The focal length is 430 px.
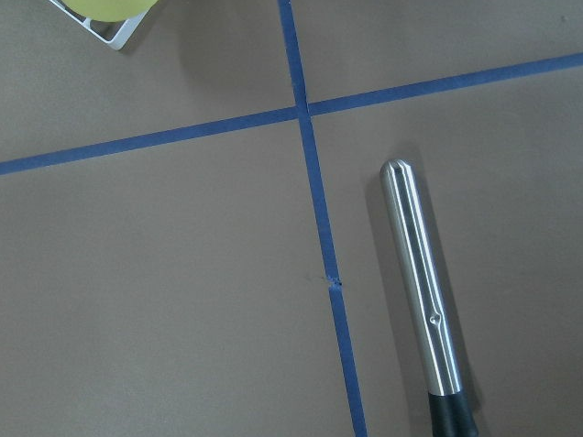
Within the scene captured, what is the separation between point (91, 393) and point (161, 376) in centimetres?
6.0

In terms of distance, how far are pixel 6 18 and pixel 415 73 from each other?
331mm

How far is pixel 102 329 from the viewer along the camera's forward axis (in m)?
0.341

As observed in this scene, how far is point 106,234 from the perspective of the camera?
1.117ft

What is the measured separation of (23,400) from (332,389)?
25.1 cm

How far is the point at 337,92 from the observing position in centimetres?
33.1

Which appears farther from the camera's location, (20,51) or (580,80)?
(20,51)

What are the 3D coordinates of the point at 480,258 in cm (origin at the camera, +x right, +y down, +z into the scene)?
(14.5, 3.1, 32.6)

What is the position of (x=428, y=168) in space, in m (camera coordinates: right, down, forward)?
(0.105, -0.039, 0.328)

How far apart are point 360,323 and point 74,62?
1.008ft

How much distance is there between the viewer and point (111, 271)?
1.117 ft

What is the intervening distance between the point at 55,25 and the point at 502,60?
353mm

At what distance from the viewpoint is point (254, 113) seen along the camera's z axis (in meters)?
0.334

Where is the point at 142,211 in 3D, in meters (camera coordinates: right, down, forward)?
(-0.118, -0.006, 0.339)

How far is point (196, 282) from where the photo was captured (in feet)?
1.106

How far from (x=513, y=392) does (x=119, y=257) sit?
32.4 cm

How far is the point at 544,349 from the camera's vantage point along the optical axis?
323 mm

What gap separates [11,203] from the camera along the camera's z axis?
0.344m

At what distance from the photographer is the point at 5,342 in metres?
0.345
